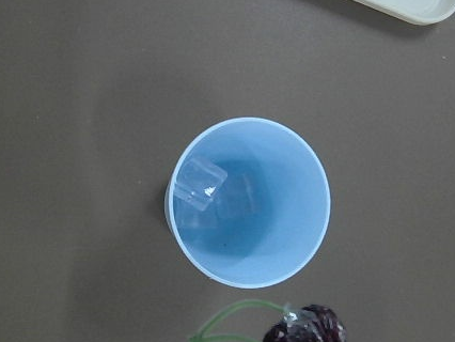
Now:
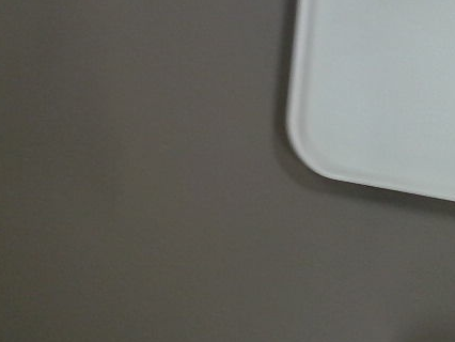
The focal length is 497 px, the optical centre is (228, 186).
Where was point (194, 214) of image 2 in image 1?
out of view
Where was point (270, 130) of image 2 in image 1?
out of view
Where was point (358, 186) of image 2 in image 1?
out of view
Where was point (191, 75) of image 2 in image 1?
out of view
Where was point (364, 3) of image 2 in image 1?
out of view
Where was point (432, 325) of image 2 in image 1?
[164, 73]
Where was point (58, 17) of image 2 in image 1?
out of view
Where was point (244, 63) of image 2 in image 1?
out of view
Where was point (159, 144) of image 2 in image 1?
out of view
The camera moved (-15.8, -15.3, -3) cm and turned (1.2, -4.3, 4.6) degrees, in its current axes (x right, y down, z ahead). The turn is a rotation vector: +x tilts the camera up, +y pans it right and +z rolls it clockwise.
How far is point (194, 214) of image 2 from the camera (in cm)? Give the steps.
Same point in image 1: out of view, so can't triangulate
Depth: about 30.9 cm
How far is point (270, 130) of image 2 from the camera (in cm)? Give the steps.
Same point in image 1: out of view, so can't triangulate
Depth: about 32.4 cm
